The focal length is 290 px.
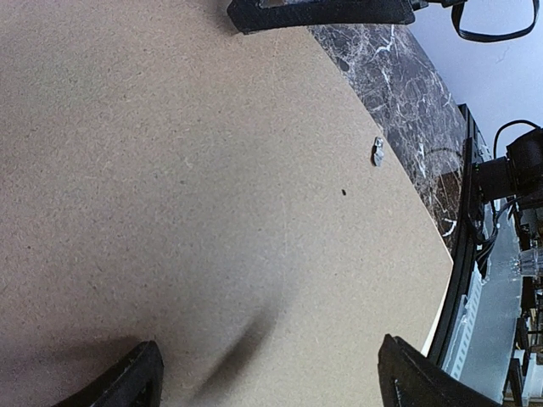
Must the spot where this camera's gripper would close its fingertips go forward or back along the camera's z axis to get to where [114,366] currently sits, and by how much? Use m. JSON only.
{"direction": "back", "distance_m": 0.023}

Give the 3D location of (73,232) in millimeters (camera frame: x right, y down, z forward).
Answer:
(-71, 11, 92)

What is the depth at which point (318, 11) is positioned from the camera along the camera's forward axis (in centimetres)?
10.7

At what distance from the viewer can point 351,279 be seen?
0.166 m

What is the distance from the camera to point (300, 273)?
0.146 m

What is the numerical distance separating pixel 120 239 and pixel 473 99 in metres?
0.660

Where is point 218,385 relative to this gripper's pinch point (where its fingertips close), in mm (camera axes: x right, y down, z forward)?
(-23, 26, 19)

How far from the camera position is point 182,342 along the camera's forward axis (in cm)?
10.7

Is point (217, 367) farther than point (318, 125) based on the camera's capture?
No

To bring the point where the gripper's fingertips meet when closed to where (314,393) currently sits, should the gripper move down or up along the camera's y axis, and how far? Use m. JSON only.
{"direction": "down", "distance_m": 0.053}

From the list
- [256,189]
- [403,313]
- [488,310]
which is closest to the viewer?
[256,189]

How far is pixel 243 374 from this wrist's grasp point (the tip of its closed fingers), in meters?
0.038

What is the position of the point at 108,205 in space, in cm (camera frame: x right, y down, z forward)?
(-6.0, 0.0, 10.1)

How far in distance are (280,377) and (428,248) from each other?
17.2 centimetres

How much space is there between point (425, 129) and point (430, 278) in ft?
0.633

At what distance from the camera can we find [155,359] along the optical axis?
8.7 centimetres

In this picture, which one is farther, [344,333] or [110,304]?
[344,333]

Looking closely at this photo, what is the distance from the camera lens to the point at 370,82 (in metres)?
0.261

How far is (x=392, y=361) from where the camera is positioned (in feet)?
0.262

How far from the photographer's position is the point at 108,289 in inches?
3.77

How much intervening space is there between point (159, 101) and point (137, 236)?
6.0cm

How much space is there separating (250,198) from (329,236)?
53 millimetres

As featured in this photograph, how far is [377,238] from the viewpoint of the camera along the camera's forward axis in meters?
0.184

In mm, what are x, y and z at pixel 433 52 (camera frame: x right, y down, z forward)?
(319, -286, 430)

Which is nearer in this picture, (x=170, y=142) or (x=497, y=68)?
(x=170, y=142)

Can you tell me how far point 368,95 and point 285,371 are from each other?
0.792 ft

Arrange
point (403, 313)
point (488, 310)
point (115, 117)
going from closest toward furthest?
1. point (115, 117)
2. point (403, 313)
3. point (488, 310)
